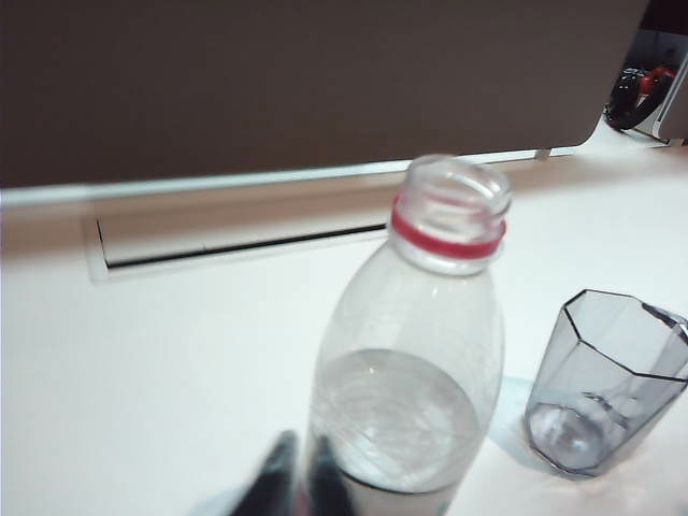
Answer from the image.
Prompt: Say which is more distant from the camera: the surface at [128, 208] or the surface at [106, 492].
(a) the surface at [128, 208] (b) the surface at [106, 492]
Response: a

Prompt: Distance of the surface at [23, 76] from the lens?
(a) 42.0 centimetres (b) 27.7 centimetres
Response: a

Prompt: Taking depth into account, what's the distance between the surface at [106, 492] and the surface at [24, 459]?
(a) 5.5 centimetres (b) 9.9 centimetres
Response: a

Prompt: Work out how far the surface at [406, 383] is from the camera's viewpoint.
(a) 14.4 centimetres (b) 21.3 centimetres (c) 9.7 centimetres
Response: a

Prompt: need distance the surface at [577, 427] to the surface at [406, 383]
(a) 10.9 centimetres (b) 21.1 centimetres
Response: b

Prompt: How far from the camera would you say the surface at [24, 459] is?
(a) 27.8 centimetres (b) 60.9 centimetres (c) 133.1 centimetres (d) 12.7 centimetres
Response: a

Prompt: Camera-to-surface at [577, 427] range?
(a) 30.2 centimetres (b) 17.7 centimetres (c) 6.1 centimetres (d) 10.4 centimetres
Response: a

